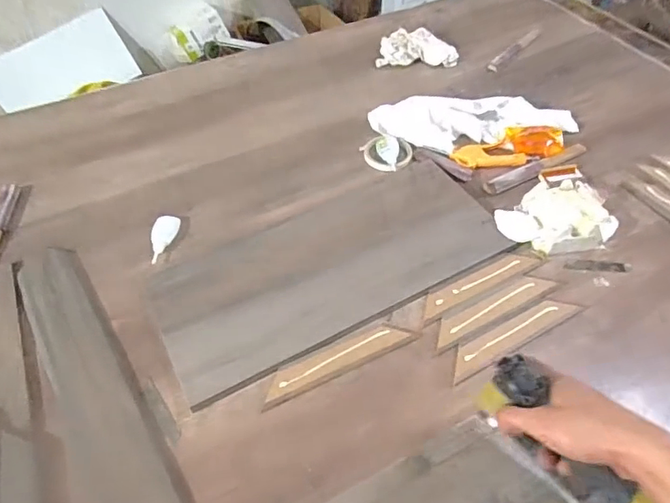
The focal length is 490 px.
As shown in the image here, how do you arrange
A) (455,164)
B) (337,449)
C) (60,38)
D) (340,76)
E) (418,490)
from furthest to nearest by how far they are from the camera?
(60,38) → (340,76) → (455,164) → (337,449) → (418,490)

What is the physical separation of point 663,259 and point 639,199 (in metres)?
0.130

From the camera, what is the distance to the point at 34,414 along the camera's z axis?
617 mm

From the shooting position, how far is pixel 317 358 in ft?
2.156

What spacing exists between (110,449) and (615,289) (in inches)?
28.64

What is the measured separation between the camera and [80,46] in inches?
76.87

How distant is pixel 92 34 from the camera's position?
1.946 meters

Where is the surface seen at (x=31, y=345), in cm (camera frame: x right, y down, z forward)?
(-42.7, 13.3, 68.2)

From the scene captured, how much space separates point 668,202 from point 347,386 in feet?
2.067

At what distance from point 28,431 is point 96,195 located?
41.2cm

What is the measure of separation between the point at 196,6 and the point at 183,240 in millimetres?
1729

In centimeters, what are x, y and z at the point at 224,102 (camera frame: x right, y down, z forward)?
(-21.9, -29.4, 96.0)

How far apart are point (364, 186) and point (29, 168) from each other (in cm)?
60.6

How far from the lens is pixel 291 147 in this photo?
3.003ft

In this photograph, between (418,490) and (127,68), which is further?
(127,68)

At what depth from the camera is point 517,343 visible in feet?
2.223

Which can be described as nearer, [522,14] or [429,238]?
[429,238]

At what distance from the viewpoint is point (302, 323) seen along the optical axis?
0.681m

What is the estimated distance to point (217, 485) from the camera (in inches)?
21.90

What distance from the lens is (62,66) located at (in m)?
1.971

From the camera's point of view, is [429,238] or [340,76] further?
[340,76]

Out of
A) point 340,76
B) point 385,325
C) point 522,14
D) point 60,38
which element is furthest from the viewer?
point 60,38

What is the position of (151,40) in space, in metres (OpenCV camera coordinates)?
(-0.782, -0.896, 2.063)
